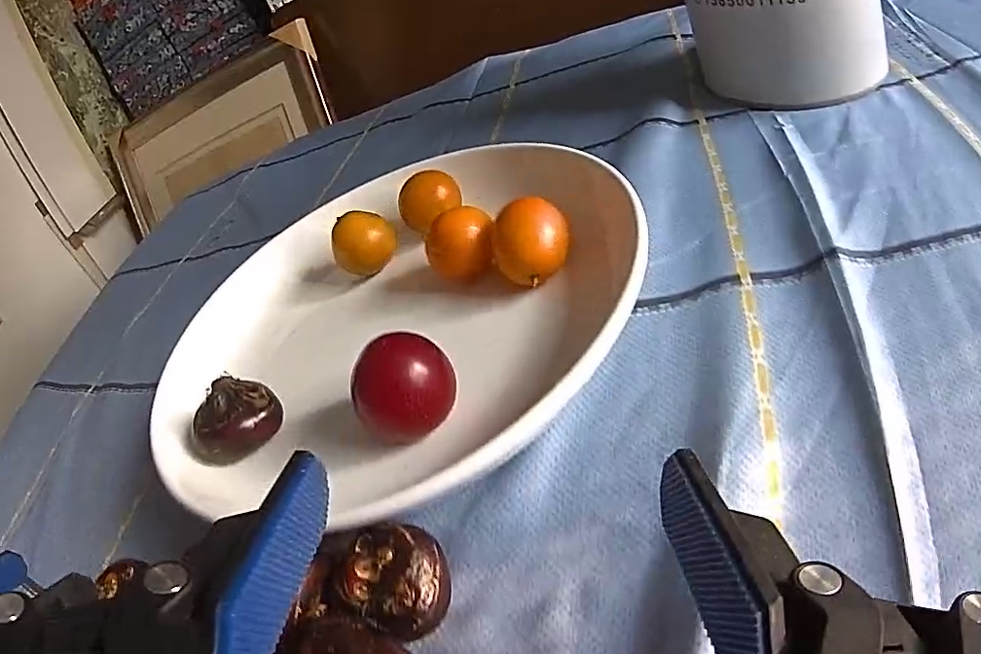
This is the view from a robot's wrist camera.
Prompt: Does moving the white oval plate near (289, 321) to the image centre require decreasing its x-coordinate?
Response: No.

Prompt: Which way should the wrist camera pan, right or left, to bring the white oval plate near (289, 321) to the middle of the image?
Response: Left.

